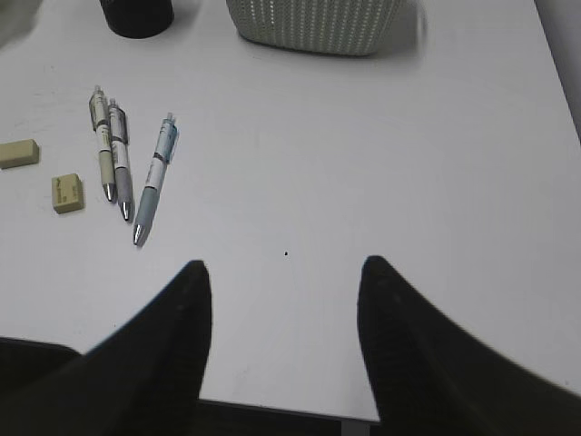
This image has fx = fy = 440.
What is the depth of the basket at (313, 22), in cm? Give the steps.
Actual size ≈ 16.4 cm
Edge pixels: (236, 28), (389, 28)
Apparent size = 389 − 236 = 153 px
Distance from the camera = focal length × actual size / apparent size = 440 × 16.4 / 153 = 47.2 cm
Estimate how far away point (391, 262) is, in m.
0.357
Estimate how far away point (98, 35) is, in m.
0.493
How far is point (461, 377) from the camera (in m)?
0.069
